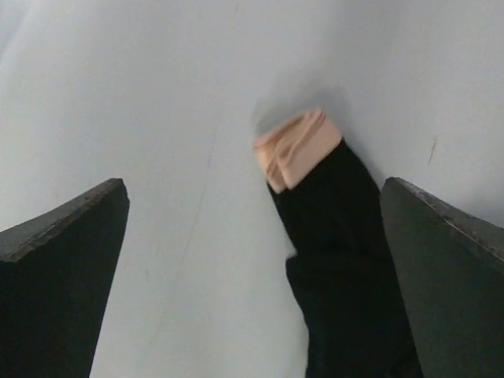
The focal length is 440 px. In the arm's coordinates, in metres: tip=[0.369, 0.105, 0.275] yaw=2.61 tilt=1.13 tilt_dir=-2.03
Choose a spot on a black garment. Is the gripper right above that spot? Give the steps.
Black garment: pixel (342, 277)
Going straight down, the gripper lands at: (299, 220)
Offset right in the picture ≈ 0.035 m
Offset up in the picture ≈ -0.046 m
Picture right, in the arm's axes = (cos(yaw), sin(yaw)) = (cos(2.61), sin(2.61)) = (-0.862, 0.507)
Picture up, in the arm's axes = (-sin(yaw), cos(yaw)) = (-0.507, -0.862)
Move = offset right × picture right + offset up × picture up = 0.035 × (-0.862, 0.507) + (-0.046) × (-0.507, -0.862) = (-0.007, 0.057) m
Target = tip + move = (0.369, 0.105) + (-0.007, 0.057) = (0.362, 0.162) m
Length of the move = √((-0.007)² + 0.057²) = 0.057 m
Lined up (within 0.02 m)? 0.057 ≥ 0.02, so no
